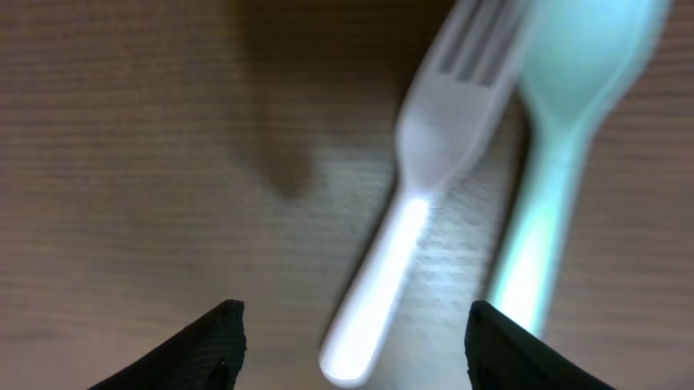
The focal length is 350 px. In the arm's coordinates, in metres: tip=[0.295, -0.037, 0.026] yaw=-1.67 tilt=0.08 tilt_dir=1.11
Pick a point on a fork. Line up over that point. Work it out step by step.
Fork: pixel (457, 99)
Going straight down, the gripper lands at: (355, 241)
Offset right in the picture ~ 0.030 m
Offset up in the picture ~ 0.053 m
Picture right, in the arm's axes = (cos(yaw), sin(yaw)) = (cos(-1.67), sin(-1.67)) = (-0.099, -0.995)
Picture up, in the arm's axes = (-sin(yaw), cos(yaw)) = (0.995, -0.099)
Move = offset right * picture right + offset up * picture up = 0.030 * (-0.099, -0.995) + 0.053 * (0.995, -0.099) = (0.050, -0.035) m
New position = tip + move = (0.295, -0.037) + (0.050, -0.035) = (0.345, -0.072) m
Length of the move = sqrt(0.050**2 + (-0.035)**2) = 0.061 m
Lined up before moving (within 0.02 m)? 0.061 >= 0.02, so no
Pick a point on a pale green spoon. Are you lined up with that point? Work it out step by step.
Pale green spoon: pixel (599, 34)
Going straight down, the gripper lands at: (355, 241)
Offset right in the picture ~ 0.065 m
Offset up in the picture ~ 0.072 m
Picture right, in the arm's axes = (cos(yaw), sin(yaw)) = (cos(-1.67), sin(-1.67)) = (-0.099, -0.995)
Picture up, in the arm's axes = (-sin(yaw), cos(yaw)) = (0.995, -0.099)
Move = offset right * picture right + offset up * picture up = 0.065 * (-0.099, -0.995) + 0.072 * (0.995, -0.099) = (0.065, -0.072) m
New position = tip + move = (0.295, -0.037) + (0.065, -0.072) = (0.360, -0.109) m
Length of the move = sqrt(0.065**2 + (-0.072)**2) = 0.097 m
Lined up (within 0.02 m)? 0.097 >= 0.02, so no
